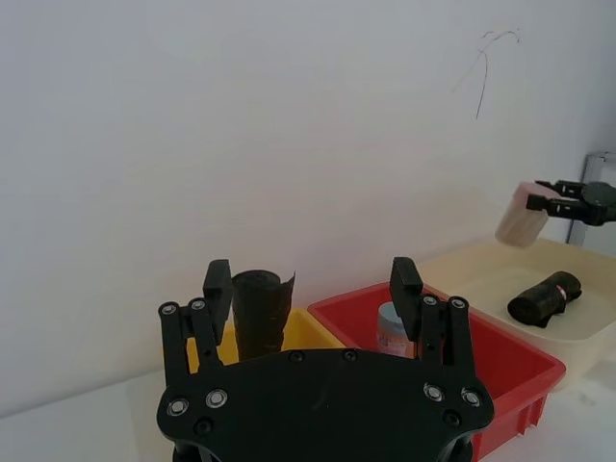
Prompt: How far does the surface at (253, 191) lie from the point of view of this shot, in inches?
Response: 19.5 inches.

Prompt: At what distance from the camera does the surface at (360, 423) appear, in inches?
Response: 4.2 inches.

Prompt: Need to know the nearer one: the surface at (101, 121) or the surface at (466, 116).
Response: The surface at (101, 121).

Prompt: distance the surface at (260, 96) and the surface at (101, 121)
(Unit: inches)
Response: 7.1 inches.

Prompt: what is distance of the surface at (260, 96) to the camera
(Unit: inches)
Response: 18.2 inches.

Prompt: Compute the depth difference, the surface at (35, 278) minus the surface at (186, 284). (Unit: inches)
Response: -3.5 inches.

